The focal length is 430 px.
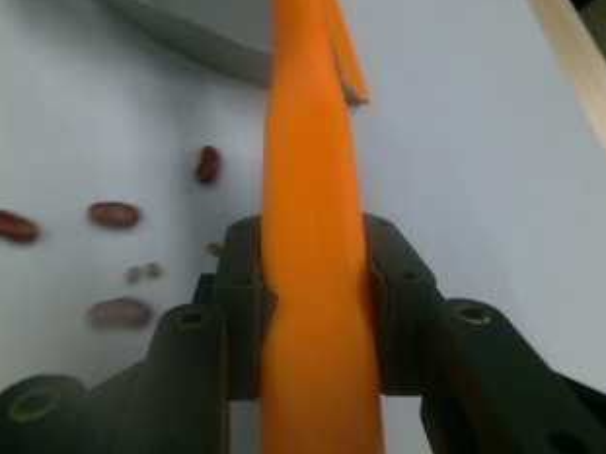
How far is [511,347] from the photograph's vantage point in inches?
2.47

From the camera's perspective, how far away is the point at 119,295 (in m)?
0.127

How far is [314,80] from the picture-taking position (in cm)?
8.4

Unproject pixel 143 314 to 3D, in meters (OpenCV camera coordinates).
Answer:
(-0.049, 0.027, 0.126)

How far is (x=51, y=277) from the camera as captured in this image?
0.122 metres

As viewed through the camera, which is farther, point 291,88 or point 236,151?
point 236,151

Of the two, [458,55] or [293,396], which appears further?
[458,55]

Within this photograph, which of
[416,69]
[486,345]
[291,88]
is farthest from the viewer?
[416,69]

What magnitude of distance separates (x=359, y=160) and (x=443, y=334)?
128 mm

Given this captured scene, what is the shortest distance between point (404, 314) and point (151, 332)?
0.083 meters

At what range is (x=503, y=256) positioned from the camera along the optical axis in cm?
19.3

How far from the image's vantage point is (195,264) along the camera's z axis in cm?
14.0

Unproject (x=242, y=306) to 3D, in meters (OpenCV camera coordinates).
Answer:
(-0.011, 0.014, 0.075)

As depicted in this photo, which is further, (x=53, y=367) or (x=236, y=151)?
(x=236, y=151)

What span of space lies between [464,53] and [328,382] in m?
0.237

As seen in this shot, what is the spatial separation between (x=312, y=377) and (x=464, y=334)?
0.084ft

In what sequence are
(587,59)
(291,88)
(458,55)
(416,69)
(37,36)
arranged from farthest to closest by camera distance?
1. (587,59)
2. (458,55)
3. (416,69)
4. (37,36)
5. (291,88)

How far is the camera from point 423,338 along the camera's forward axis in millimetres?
76

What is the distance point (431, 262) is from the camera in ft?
0.581

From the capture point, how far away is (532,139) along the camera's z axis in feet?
0.782

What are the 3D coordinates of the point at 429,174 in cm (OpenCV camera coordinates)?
(5.8, -2.4, 19.9)

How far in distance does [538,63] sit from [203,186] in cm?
23.7

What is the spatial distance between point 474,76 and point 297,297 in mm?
215
